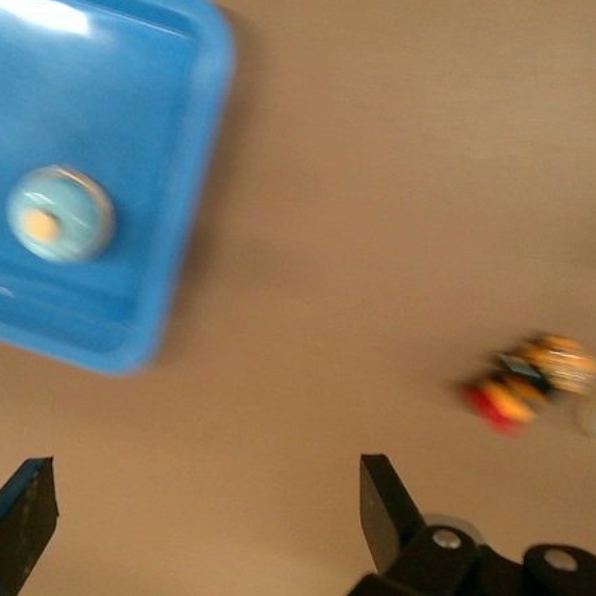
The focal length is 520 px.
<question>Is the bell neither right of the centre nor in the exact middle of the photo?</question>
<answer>yes</answer>
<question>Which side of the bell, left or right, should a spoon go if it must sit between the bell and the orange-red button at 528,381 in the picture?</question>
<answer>right</answer>
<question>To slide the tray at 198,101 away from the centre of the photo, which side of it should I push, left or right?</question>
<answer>right</answer>
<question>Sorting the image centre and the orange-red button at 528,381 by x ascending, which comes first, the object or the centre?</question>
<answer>the centre</answer>
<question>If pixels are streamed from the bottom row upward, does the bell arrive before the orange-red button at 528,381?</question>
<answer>no</answer>
